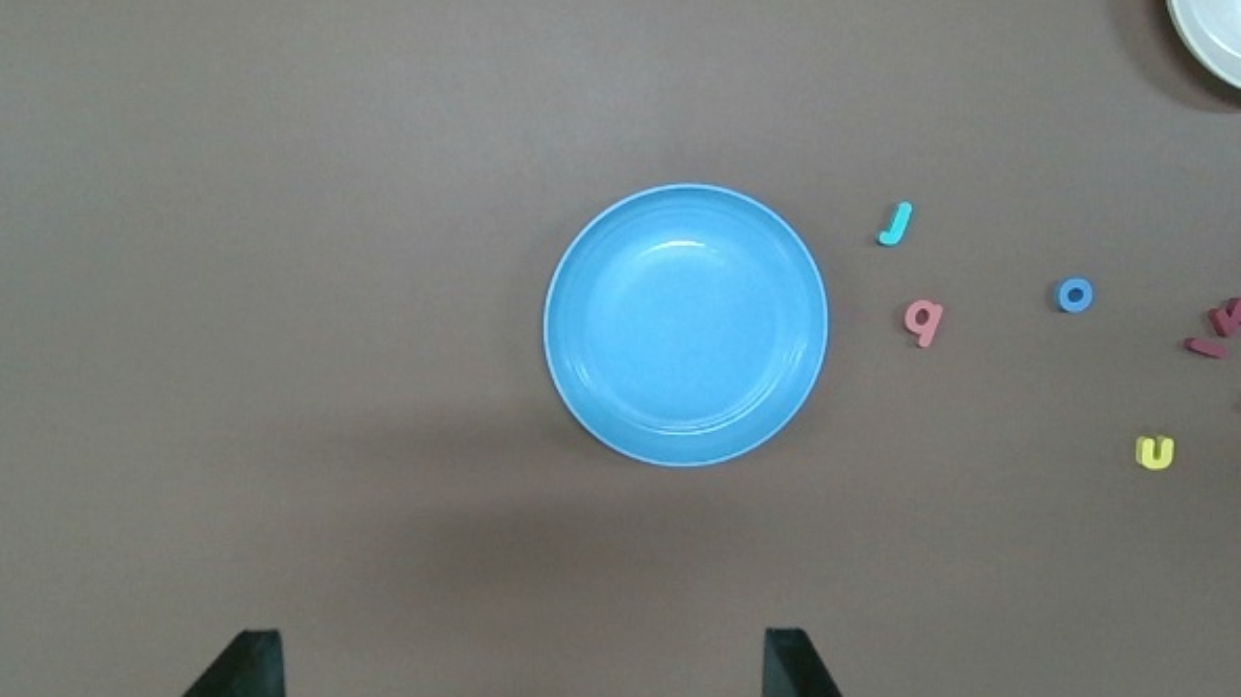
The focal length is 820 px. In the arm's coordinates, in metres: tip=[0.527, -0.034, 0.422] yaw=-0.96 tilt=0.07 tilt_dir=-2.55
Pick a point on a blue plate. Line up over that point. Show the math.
Blue plate: pixel (685, 313)
Going straight down, the gripper lands at: (564, 333)
Error right in the picture ≈ 0.087 m
Error up in the picture ≈ 0.010 m
Picture right, in the arm's axes = (cos(yaw), sin(yaw)) = (cos(-0.96), sin(-0.96)) = (0.574, -0.819)
Picture up, in the arm's axes = (-sin(yaw), cos(yaw)) = (0.819, 0.574)
Move = error right × picture right + error up × picture up = 0.087 × (0.574, -0.819) + 0.010 × (0.819, 0.574) = (0.058, -0.066) m
New position = tip + move = (0.527, -0.034) + (0.058, -0.066) = (0.585, -0.100) m
Distance to move = √(0.058² + (-0.066)²) = 0.088 m
Lined up to begin with (within 0.02 m)? 0.088 ≥ 0.02, so no
